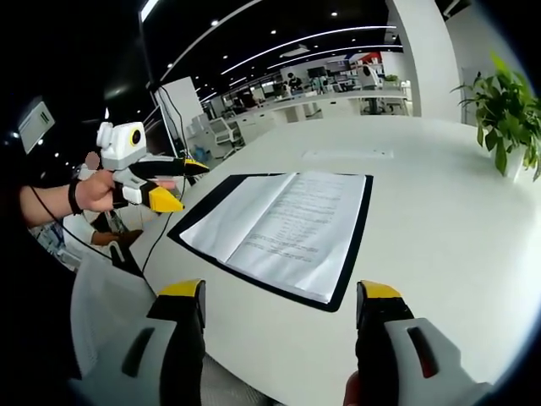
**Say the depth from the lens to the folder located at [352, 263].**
Around 22.8 centimetres

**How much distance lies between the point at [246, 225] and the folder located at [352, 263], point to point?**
Around 21.8 centimetres

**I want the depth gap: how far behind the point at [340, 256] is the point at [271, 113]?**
Around 222.5 centimetres

